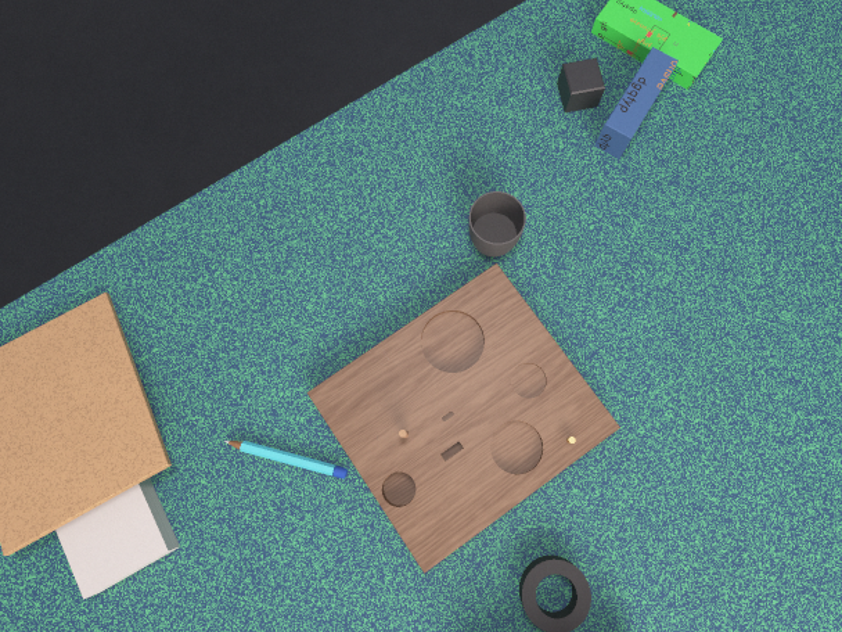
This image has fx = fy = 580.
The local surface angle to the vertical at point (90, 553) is 90°.
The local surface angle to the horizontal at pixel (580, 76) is 0°.
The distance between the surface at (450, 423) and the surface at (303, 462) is 12.5 centimeters.
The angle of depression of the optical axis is 77°.
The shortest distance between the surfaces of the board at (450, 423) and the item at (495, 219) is 0.9 centimeters.
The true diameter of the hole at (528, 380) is 3.0 centimeters.
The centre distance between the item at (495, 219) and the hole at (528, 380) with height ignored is 13.6 centimeters.
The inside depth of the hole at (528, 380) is 0.3 centimeters.
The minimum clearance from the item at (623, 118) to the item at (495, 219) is 10.6 centimeters.
